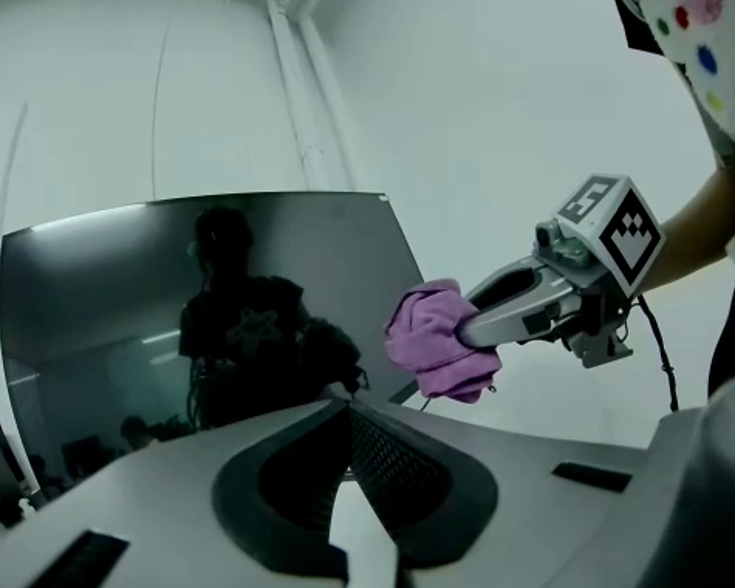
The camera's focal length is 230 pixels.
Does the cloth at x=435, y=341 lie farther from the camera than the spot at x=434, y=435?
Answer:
yes
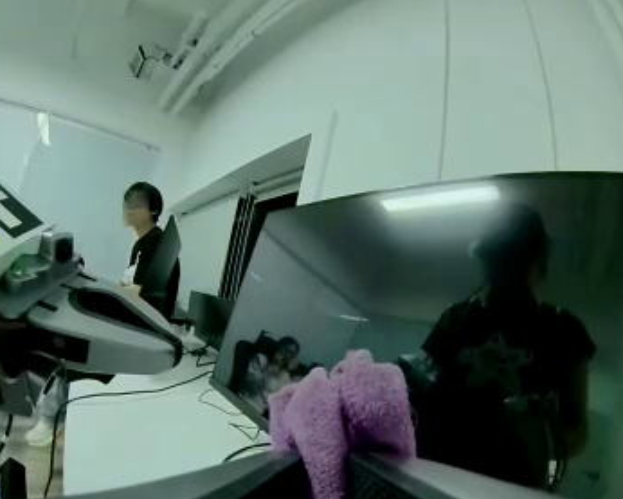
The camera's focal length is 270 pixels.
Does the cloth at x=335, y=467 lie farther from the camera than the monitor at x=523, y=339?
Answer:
no
